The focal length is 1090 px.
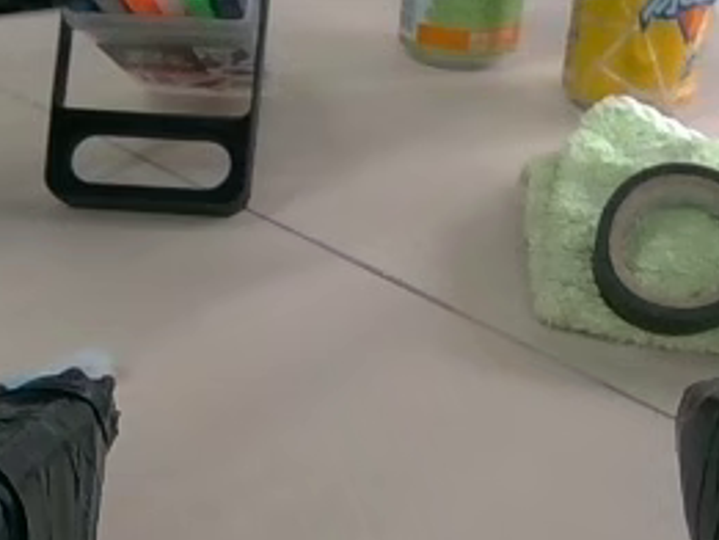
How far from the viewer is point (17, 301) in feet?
1.116

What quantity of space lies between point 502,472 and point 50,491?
218mm

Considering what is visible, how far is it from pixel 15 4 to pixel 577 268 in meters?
0.193

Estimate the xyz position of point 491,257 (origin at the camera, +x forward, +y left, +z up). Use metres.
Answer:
(0.383, -0.045, 0.004)

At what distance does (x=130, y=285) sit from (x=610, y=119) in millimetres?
181

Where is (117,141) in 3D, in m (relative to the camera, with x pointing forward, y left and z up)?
(0.432, 0.097, 0.051)

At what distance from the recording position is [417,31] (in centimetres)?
54.5

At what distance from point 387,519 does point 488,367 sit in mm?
76

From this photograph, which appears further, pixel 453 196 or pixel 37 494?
pixel 453 196

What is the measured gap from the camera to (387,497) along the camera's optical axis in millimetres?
272

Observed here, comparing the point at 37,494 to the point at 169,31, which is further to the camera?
the point at 169,31

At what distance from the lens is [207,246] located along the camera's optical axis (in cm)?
37.8

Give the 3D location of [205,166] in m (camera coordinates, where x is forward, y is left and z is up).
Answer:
(0.416, 0.059, 0.039)

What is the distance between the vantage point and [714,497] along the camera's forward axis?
0.094 meters

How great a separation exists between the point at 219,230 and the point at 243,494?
0.142 m

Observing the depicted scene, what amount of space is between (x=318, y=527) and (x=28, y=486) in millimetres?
194

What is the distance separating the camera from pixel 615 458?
11.55 inches

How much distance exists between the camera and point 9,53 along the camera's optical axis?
0.536 meters

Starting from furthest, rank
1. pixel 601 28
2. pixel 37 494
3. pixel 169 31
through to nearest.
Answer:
1. pixel 601 28
2. pixel 169 31
3. pixel 37 494

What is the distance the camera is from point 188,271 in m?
0.364

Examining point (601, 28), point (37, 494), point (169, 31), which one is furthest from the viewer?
point (601, 28)

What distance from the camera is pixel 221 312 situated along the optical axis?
34.3cm
